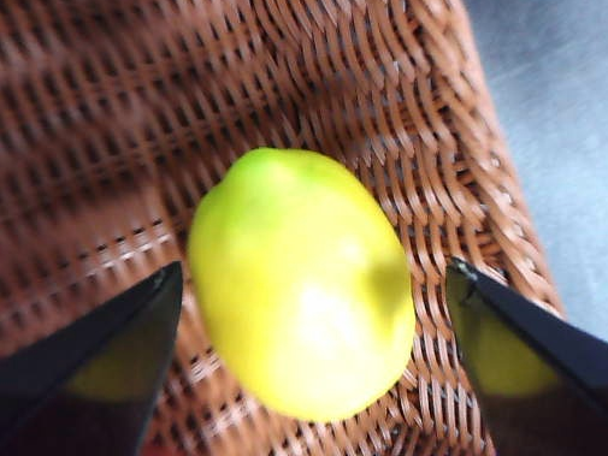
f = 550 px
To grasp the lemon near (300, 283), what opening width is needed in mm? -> 54 mm.
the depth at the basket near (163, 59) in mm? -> 164 mm.
